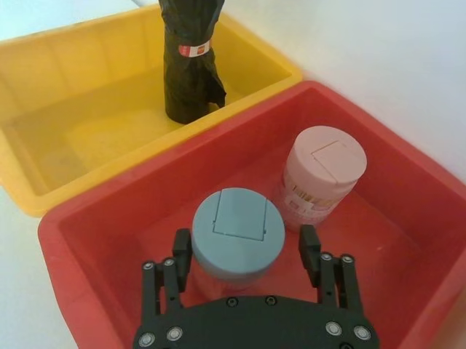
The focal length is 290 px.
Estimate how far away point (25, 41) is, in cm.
23.9
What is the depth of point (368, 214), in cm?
25.4
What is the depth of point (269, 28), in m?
0.278
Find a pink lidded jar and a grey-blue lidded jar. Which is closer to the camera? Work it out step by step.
Pink lidded jar: pixel (323, 174), depth ≈ 17.8 cm
Grey-blue lidded jar: pixel (237, 236), depth ≈ 15.3 cm
Comparison: 15.3 < 17.8
Closer: grey-blue lidded jar
